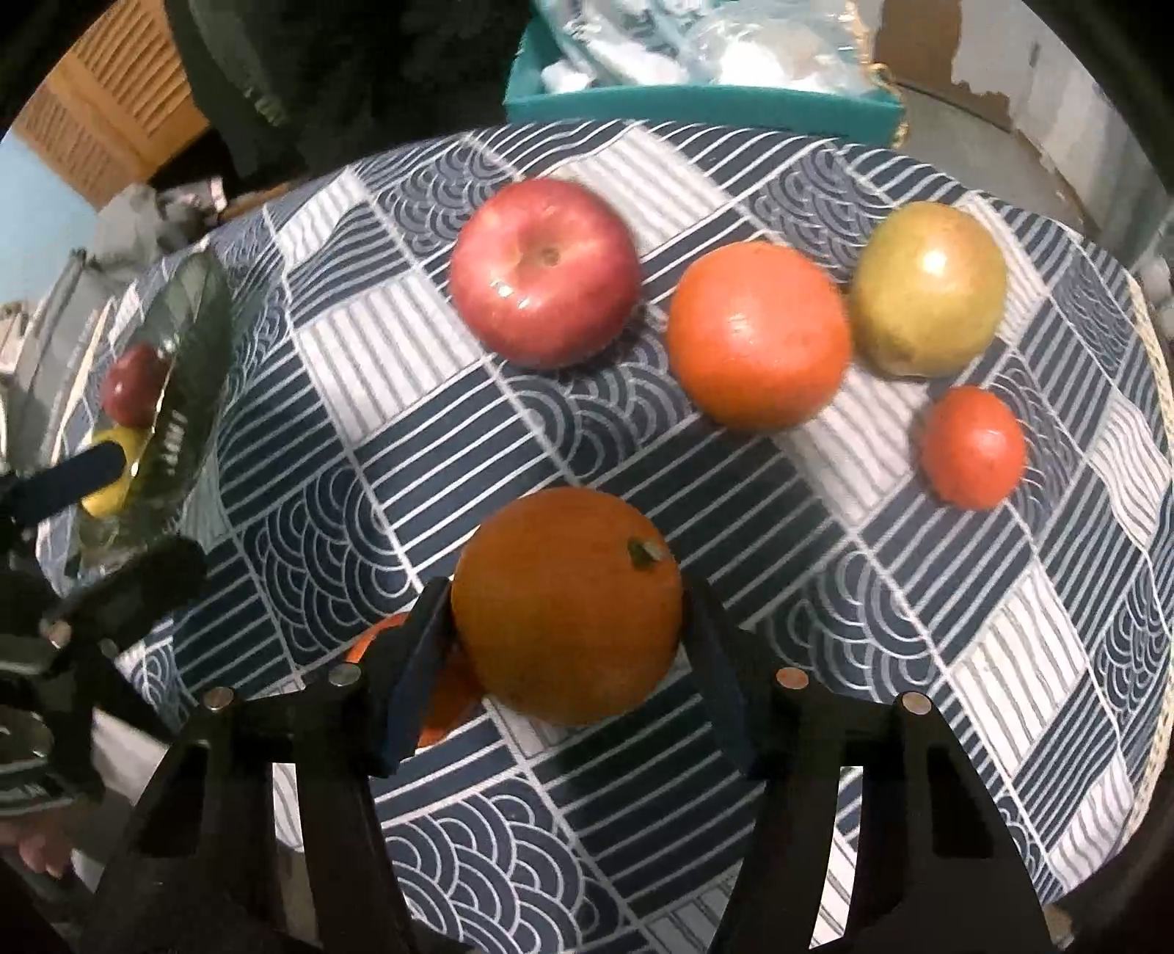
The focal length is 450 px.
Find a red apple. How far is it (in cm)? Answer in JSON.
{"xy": [544, 273], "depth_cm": 13.5}
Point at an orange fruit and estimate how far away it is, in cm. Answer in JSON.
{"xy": [569, 581], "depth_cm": 9.6}
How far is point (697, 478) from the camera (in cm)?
16.4
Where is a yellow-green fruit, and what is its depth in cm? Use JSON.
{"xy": [927, 299], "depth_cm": 11.1}
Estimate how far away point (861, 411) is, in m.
0.16
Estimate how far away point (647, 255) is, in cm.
19.1
